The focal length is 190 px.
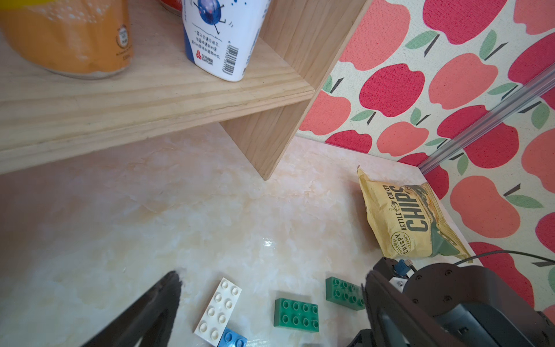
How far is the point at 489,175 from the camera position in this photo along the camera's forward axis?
0.609 m

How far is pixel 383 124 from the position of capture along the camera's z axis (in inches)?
24.59

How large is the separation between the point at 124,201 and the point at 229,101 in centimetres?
24.6

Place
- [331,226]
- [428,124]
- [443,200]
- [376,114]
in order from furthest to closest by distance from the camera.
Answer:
[443,200] → [428,124] → [376,114] → [331,226]

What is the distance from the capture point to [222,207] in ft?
1.167

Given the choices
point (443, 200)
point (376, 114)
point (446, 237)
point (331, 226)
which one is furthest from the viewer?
point (443, 200)

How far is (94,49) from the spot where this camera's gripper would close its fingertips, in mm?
168

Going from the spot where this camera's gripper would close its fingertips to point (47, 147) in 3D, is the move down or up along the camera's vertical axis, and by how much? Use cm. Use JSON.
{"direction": "up", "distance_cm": 6.2}

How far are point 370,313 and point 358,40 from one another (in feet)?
1.665

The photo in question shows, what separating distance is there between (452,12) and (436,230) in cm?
44.6

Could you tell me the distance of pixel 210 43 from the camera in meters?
0.175

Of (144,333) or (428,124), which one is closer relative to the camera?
(144,333)

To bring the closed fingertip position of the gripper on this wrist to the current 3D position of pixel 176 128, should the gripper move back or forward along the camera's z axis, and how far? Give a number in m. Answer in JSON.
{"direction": "forward", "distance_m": 0.061}

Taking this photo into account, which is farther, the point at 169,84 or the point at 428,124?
the point at 428,124

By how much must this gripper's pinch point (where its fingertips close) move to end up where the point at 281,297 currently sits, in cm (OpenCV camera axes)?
(1.0, 12.7, 19.2)

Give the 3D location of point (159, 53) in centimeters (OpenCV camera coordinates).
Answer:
(-11.1, -10.6, 18.8)

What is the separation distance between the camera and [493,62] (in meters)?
0.504

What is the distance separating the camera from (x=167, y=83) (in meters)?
0.168

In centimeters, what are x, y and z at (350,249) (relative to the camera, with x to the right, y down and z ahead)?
(16.1, 15.6, 40.9)

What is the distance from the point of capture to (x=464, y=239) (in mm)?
586

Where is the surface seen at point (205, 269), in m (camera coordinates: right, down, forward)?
(-0.101, 0.139, 0.288)

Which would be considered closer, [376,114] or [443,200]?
[376,114]

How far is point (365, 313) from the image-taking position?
13.37 inches

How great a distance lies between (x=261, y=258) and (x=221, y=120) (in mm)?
236

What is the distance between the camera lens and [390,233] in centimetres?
40.3

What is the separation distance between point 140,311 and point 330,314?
13.21 inches

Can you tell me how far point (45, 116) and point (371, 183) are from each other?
51.9 centimetres
